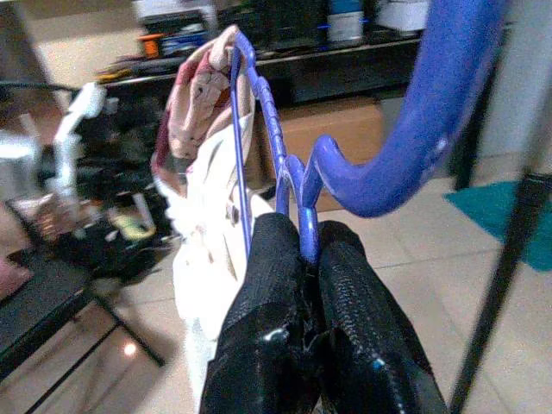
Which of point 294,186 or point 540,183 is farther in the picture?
point 540,183

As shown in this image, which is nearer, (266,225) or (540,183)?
(266,225)

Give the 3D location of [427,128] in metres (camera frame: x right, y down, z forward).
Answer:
(0.028, -0.014, 0.063)

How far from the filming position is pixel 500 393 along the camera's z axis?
2.708ft

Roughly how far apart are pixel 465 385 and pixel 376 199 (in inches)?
24.30

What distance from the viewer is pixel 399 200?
63 mm

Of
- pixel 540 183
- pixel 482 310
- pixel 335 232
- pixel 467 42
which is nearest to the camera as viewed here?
pixel 467 42

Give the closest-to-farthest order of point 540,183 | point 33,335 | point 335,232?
point 335,232 → point 540,183 → point 33,335

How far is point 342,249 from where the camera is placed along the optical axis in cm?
7.7

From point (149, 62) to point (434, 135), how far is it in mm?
1200

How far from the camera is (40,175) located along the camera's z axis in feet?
1.081

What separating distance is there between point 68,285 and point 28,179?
0.657 meters

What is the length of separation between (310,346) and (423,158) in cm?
4.0

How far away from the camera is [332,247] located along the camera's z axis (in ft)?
0.256

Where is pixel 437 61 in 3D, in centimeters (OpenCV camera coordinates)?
(2.8, -2.5, 6.1)

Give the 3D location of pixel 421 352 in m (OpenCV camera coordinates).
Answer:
(0.025, 0.026, 0.060)

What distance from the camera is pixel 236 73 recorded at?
0.219 meters

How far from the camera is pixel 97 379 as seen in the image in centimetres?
102.7

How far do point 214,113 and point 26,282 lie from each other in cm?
92.4

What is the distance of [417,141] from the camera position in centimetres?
6.4

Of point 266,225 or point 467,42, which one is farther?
point 266,225

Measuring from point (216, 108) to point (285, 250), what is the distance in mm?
189

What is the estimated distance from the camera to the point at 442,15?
0.191 ft
